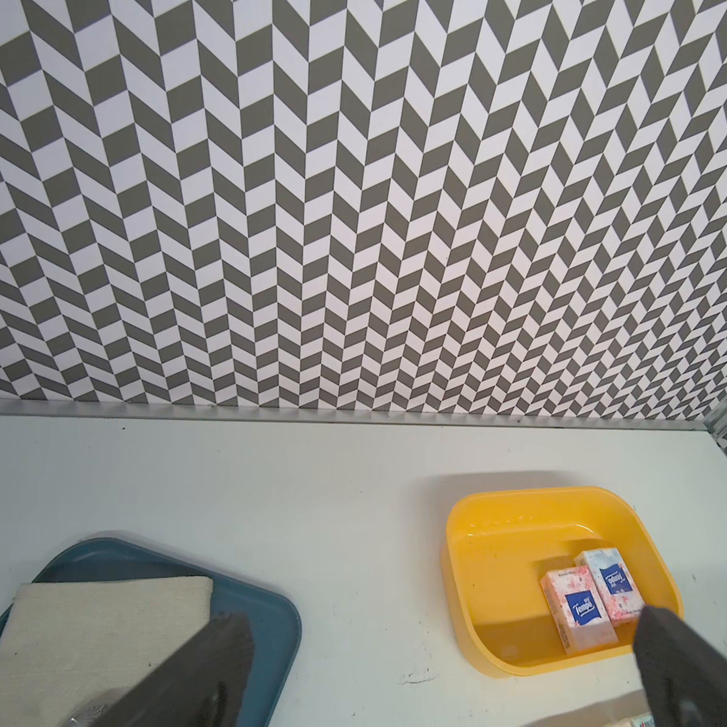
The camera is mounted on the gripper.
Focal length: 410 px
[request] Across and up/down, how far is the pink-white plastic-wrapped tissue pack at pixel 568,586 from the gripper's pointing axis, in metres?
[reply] 0.166 to the right / 0.293 down
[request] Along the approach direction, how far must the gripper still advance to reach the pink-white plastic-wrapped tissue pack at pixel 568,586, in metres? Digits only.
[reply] 0.230
